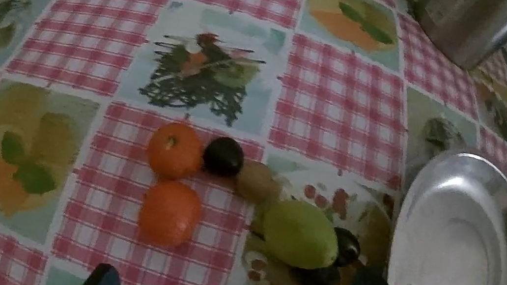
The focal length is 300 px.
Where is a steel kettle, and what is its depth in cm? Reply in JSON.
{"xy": [464, 23], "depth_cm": 24.5}
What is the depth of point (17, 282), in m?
0.165
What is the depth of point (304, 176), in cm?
21.8
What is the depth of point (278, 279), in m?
0.196
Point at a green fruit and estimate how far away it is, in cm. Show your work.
Pixel: (300, 237)
Opposite edges: (295, 200), (304, 268)
Size in the image = sqrt((304 - 295)^2 + (268 - 200)^2) = 69 px
True size ≈ 4.1 cm
Distance from the camera = focal length * true size / size in the image = 300 * 4.1 / 69 = 17.8 cm
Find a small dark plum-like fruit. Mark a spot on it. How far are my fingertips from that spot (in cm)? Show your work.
Where the fingertips would meet: at (232, 258), depth ≈ 13.1 cm
Small dark plum-like fruit: at (223, 156), depth ≈ 19.4 cm
Ahead = object depth - fingertip depth = 19.4 - 13.1 = 6.3 cm
Right of the fingertips ≈ -0.6 cm
Down from the fingertips ≈ -5.0 cm
Straight-line distance = sqrt(ahead^2 + right^2 + down^2) = sqrt(6.3^2 + (-0.6)^2 + (-5.0)^2) = 8.1 cm
